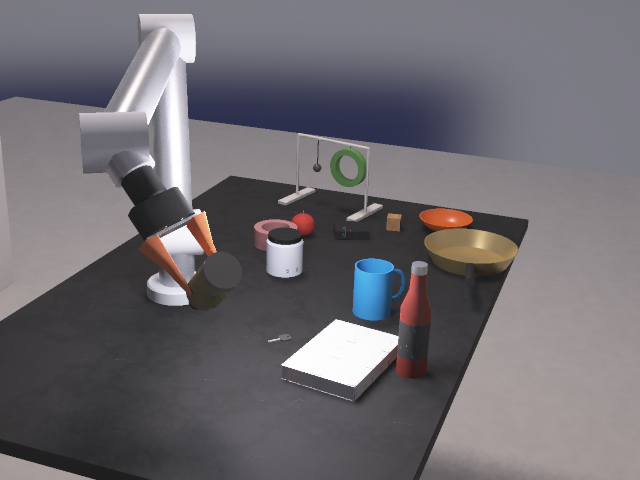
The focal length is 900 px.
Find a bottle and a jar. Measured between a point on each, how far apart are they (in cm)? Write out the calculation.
Bottle: at (414, 326), depth ≈ 171.1 cm
Jar: at (284, 253), depth ≈ 214.5 cm
Difference in the image plane ≈ 29.7 cm
Depth difference = 214.5 - 171.1 = 43.4 cm
Distance = √(difference in the image plane² + depth difference²) = √(29.7² + 43.4²) = 52.6 cm
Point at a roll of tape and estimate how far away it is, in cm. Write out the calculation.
Pixel: (338, 173)
Edge pixels: (348, 148), (348, 186)
Apparent size = 186 - 148 = 38 px
Physical size ≈ 11.1 cm
Depth = focal length · physical size / apparent size = 900 · 11.1 / 38 = 262.9 cm
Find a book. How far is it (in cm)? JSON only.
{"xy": [342, 360], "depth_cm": 174.8}
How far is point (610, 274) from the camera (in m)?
4.626
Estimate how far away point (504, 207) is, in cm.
554.9
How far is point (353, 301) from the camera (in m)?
2.006
